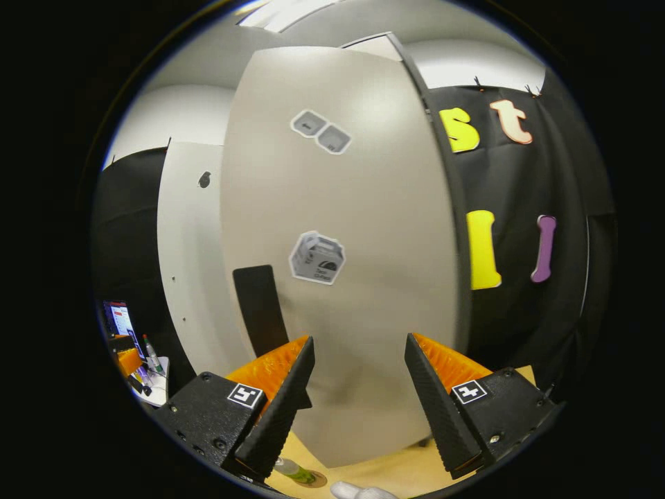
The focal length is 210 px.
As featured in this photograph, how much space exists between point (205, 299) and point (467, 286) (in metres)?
0.474

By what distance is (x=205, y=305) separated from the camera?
365 mm

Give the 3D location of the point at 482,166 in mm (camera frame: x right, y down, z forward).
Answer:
(534, -368, 552)

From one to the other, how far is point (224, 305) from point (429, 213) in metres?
0.444

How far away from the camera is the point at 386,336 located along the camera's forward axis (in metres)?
0.235

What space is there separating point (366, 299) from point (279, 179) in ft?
0.603

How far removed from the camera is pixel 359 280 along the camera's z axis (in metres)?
0.232

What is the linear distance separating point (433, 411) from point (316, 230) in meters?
0.210

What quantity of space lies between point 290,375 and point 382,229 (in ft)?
0.624

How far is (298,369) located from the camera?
104 mm

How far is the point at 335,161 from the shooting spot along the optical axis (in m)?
0.226

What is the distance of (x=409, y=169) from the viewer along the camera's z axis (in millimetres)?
224

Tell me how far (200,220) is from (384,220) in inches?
16.54

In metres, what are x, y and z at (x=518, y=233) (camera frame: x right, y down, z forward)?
(0.631, -0.082, 0.493)

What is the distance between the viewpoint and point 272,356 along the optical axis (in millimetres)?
112

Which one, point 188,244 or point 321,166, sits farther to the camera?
point 188,244

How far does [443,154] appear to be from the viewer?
0.211m

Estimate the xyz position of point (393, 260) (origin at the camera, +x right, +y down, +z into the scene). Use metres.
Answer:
(0.068, 0.013, 0.231)

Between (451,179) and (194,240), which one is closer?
(451,179)

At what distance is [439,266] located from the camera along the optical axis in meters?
0.225

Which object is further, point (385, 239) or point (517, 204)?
point (517, 204)
